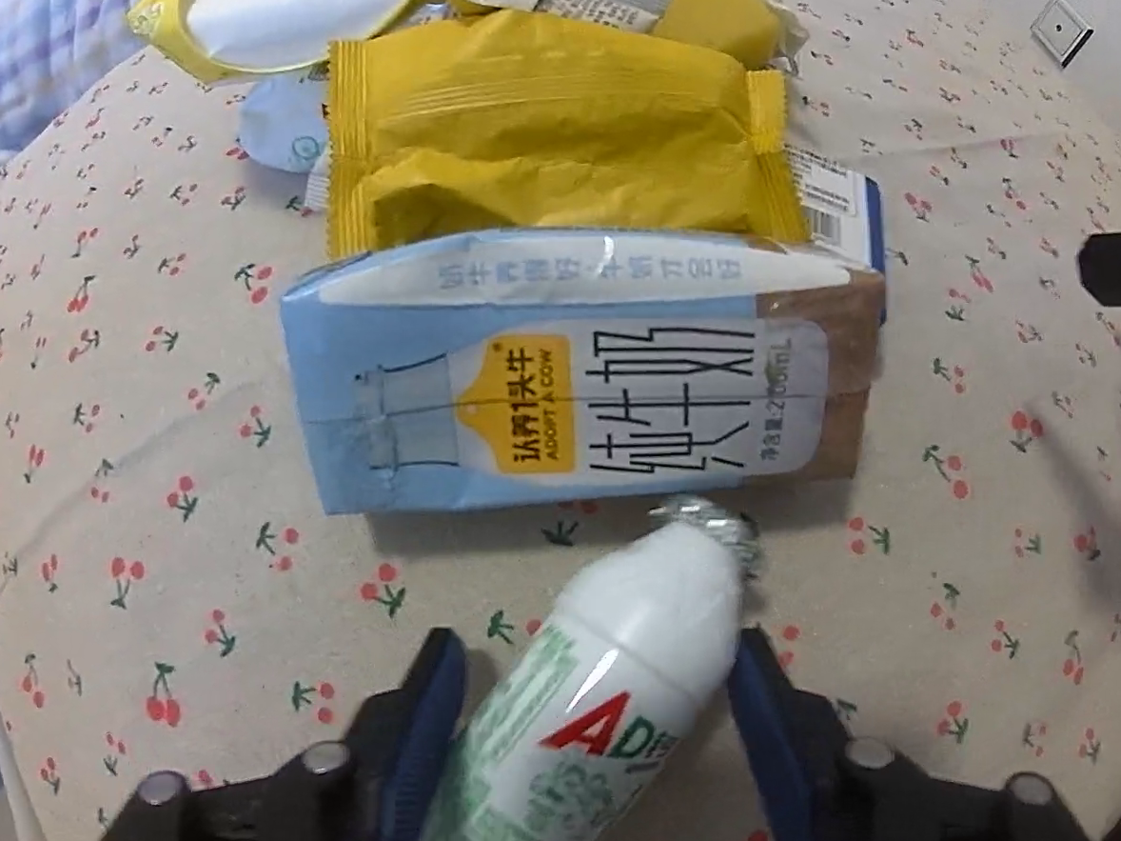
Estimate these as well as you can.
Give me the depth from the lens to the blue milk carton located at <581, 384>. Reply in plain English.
Somewhere near 109 mm.
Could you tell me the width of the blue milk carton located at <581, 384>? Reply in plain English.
About 52 mm.
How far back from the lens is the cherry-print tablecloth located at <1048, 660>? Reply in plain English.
Its depth is about 136 mm.
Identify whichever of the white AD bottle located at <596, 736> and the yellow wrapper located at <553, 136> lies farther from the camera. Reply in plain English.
The yellow wrapper is farther.
